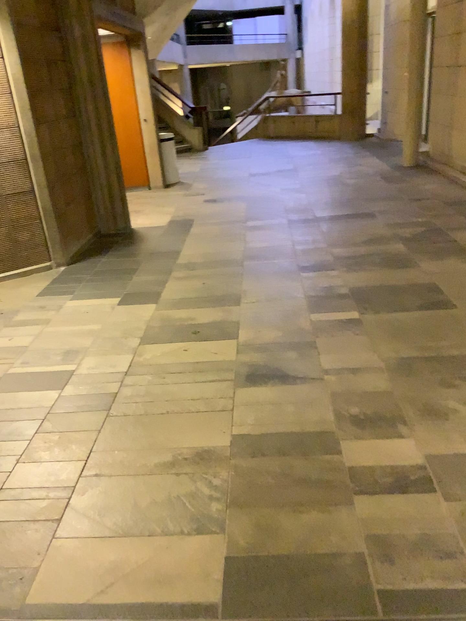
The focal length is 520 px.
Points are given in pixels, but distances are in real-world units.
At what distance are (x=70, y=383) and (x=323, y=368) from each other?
133 cm

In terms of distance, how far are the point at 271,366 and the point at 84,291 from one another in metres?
1.90

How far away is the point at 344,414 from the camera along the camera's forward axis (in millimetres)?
2307

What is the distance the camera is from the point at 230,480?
1.99 m

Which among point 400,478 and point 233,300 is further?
point 233,300

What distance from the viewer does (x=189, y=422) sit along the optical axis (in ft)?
7.73

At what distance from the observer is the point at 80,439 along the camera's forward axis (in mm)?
2293

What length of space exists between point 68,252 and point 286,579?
381 centimetres

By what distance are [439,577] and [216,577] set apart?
2.20 ft

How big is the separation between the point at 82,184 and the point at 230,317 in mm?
2481

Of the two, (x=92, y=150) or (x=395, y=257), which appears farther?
(x=92, y=150)

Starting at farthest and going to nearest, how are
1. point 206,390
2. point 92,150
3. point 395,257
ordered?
point 92,150 > point 395,257 > point 206,390

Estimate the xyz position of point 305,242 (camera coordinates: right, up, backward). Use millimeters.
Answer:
(667, 552, -4664)

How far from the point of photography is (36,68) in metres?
4.23

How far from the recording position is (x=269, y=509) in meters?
1.84

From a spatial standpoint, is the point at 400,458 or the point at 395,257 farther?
the point at 395,257

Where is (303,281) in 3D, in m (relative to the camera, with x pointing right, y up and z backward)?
(0.53, 0.16, -3.81)

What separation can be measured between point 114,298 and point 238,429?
6.18ft

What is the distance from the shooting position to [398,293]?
11.4ft

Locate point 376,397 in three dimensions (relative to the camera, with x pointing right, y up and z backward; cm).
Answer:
(67, -44, -240)

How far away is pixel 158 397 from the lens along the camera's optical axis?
2557 mm

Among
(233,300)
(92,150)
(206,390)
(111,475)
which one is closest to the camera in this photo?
(111,475)

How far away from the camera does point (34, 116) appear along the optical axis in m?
4.19
